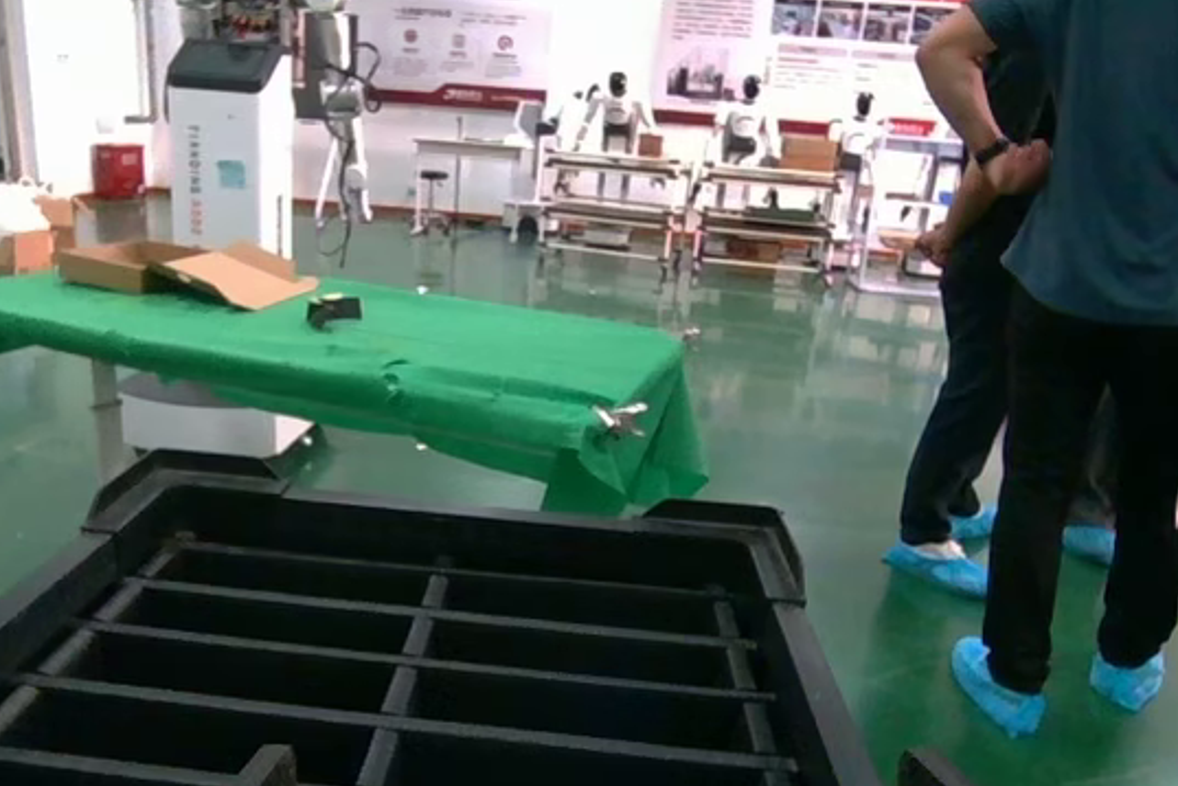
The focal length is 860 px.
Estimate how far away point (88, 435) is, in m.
2.808
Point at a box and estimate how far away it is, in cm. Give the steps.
Position in the image: (242, 275)
Endpoints: (60, 272), (310, 278)
Apparent size = sqrt((310 - 60)^2 + (278 - 272)^2) = 250 px
Real size: about 45.3 cm
Distance from the camera = focal length * real size / apparent size = 860 * 45.3 / 250 = 155.8 cm
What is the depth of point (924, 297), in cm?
615.3
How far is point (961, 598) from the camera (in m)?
2.172
